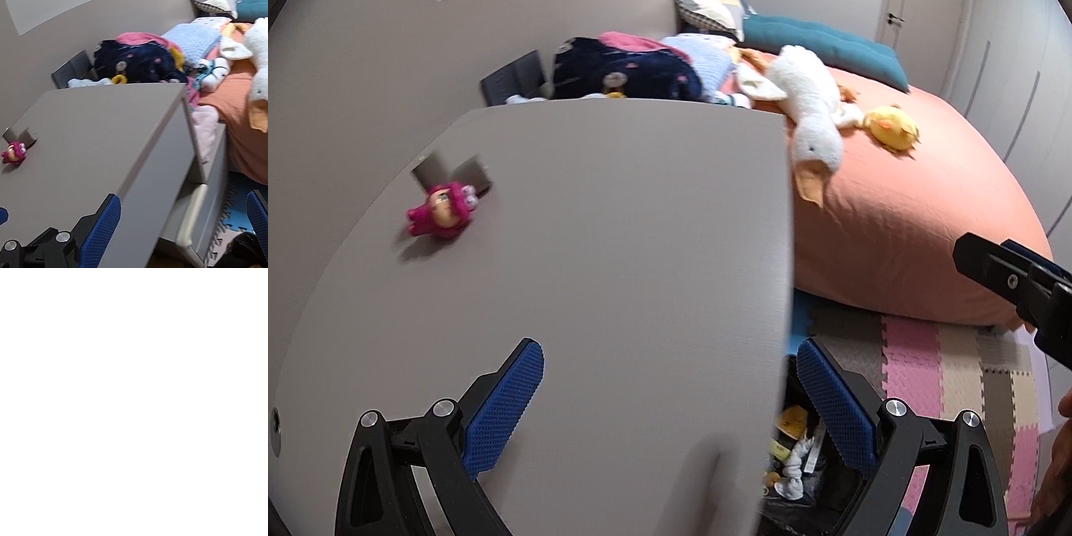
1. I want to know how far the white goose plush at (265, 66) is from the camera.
approximately 62.7 cm
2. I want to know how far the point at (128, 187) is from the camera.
approximately 24.2 cm
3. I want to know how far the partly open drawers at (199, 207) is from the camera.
approximately 48.7 cm
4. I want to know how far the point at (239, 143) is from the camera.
approximately 67.8 cm
